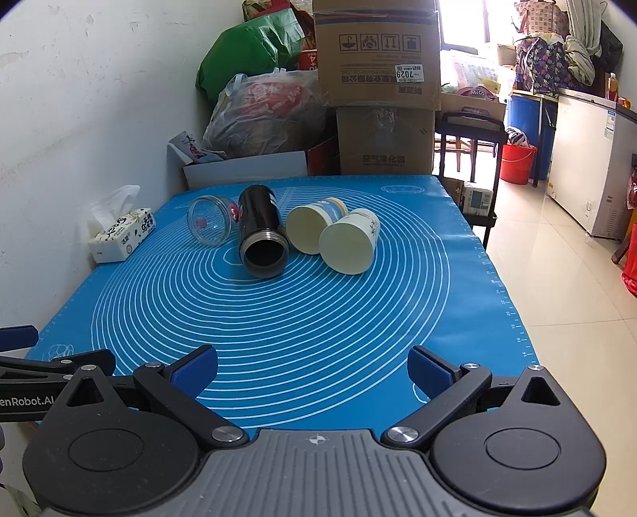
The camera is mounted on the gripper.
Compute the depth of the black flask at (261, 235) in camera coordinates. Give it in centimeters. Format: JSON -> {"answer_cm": 35.0}
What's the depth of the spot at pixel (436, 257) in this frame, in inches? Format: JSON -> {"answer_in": 15.0}
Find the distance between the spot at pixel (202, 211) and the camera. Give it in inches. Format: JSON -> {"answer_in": 23.7}
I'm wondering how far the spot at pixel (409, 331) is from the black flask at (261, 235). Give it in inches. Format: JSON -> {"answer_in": 7.9}
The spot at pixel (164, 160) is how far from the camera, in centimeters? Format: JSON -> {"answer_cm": 68.4}
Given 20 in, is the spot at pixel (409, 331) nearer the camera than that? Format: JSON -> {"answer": true}
